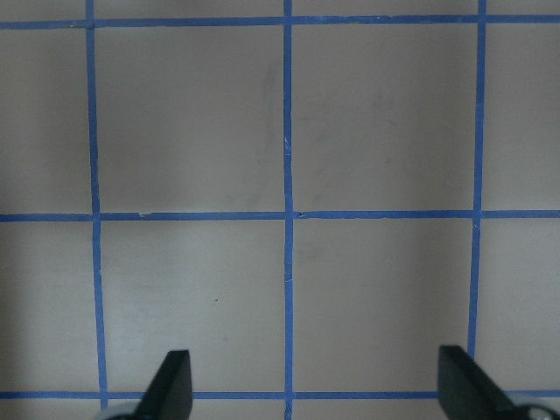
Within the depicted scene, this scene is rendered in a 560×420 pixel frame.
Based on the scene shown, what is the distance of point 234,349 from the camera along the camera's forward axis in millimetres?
534

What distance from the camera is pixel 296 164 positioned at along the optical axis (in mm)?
513

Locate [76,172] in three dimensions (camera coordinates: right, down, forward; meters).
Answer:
(-0.260, -0.047, 0.516)

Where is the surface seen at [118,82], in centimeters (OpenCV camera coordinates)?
(-20.3, -15.9, 50.6)

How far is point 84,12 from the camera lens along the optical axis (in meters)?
0.499

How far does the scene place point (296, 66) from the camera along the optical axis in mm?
502

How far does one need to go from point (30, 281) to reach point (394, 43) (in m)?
0.553

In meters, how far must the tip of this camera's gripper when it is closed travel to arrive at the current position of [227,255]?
0.372

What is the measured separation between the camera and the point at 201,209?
51.9 cm

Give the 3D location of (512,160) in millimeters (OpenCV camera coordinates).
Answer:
(289, -62, 509)

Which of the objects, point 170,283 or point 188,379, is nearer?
point 188,379

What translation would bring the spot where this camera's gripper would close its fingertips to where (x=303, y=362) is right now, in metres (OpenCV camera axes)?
(0.016, 0.143, 0.374)

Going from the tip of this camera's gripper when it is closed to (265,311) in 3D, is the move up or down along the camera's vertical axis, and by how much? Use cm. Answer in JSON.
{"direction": "down", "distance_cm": 7.4}

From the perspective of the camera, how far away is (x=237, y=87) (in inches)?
19.90

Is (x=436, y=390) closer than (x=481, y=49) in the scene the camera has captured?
No

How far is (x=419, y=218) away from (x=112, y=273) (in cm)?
40.1

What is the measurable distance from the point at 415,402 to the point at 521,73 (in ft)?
1.445

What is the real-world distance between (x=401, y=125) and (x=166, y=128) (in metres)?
0.293

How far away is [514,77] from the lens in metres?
0.501

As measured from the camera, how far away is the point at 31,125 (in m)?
0.511

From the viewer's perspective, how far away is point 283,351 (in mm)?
533

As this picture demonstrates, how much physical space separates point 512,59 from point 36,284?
0.668 m

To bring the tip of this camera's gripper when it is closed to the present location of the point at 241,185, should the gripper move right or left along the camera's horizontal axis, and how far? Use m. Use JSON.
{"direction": "left", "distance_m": 0.063}

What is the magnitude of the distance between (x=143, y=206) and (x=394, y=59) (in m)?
0.362

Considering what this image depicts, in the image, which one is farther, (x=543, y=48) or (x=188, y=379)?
(x=543, y=48)
